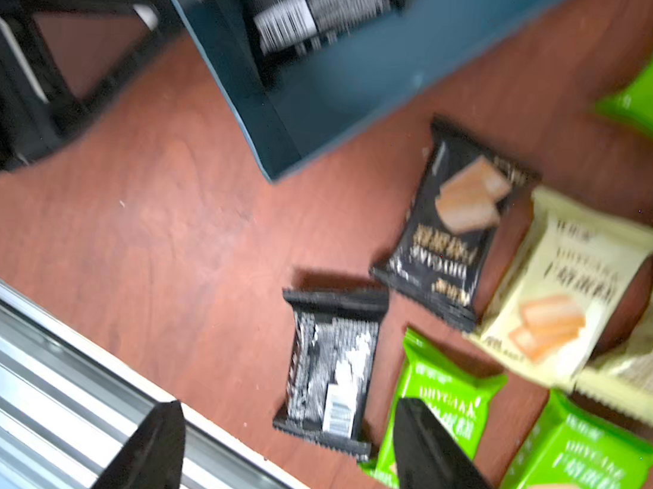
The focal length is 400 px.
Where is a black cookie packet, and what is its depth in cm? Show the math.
Location: (474, 182)
Edge pixels: (420, 302), (486, 147)
Apparent span = √((486 − 420)² + (302 − 147)²) = 168 px
Real span ≈ 7.5 cm
Distance = focal length × real span / apparent span = 400 × 7.5 / 168 = 17.9 cm
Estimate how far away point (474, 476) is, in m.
0.072
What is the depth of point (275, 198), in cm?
22.0
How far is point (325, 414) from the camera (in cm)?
21.5
